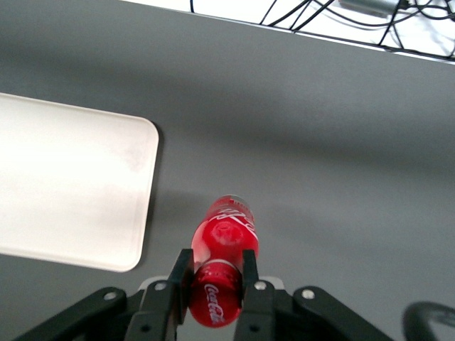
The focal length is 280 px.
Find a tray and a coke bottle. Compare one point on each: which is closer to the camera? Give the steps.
Tray: pixel (67, 182), depth ≈ 46.4 cm
Coke bottle: pixel (221, 267), depth ≈ 14.0 cm
Compare the depths: 14.0 < 46.4
Closer: coke bottle
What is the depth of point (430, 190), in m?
0.489
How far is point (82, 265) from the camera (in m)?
0.474
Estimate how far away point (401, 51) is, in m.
0.470
